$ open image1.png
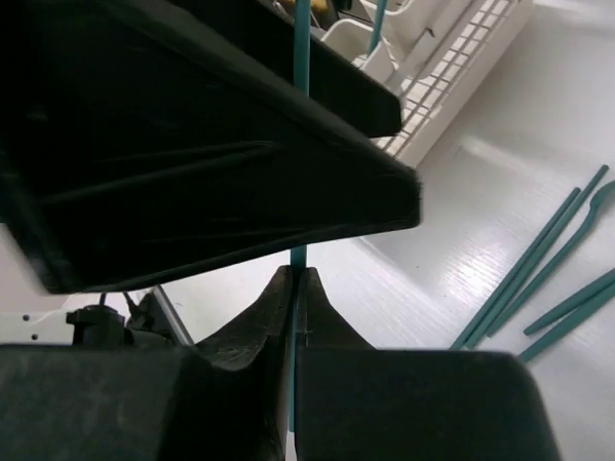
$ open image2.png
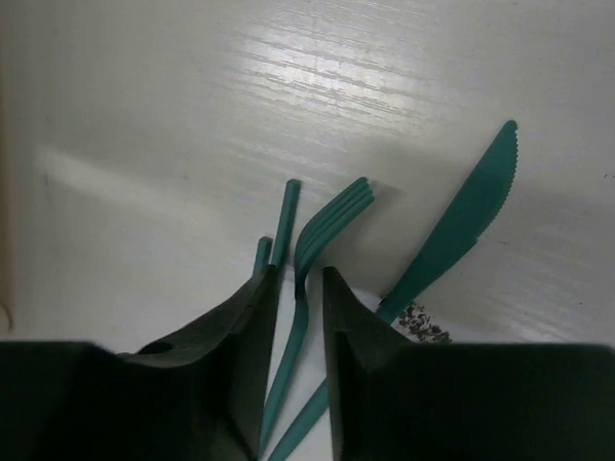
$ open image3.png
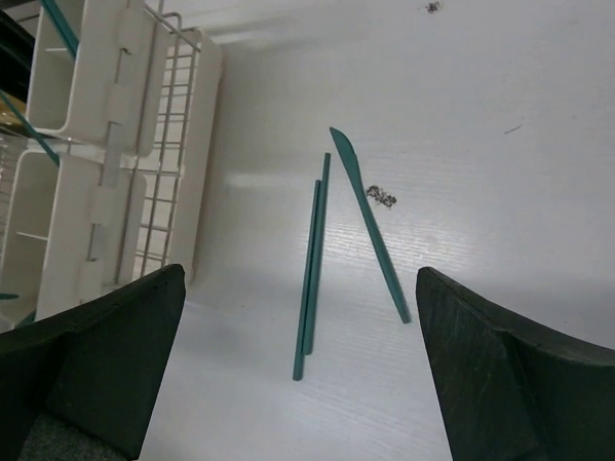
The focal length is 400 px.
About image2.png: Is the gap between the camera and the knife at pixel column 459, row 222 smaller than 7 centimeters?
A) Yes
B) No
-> B)
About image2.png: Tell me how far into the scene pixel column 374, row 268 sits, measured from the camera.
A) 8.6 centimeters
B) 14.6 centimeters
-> B)
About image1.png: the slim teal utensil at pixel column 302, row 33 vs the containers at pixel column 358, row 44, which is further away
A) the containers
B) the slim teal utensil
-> A)
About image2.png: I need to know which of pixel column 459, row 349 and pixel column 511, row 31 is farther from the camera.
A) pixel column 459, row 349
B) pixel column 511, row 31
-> B)
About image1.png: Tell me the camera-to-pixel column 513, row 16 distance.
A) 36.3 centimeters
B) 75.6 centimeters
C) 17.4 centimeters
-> A)
